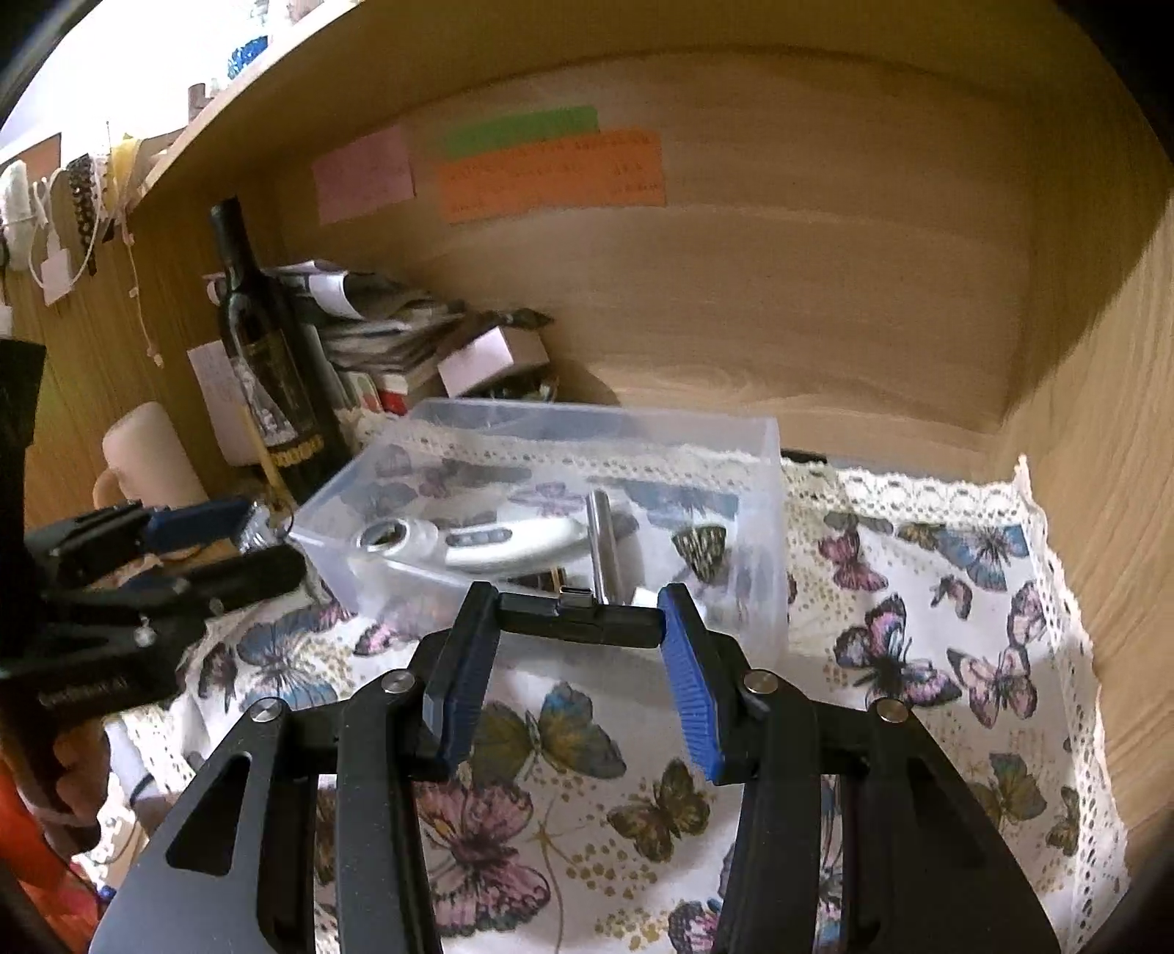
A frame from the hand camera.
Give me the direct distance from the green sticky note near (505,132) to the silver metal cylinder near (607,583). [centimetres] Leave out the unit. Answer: 36.5
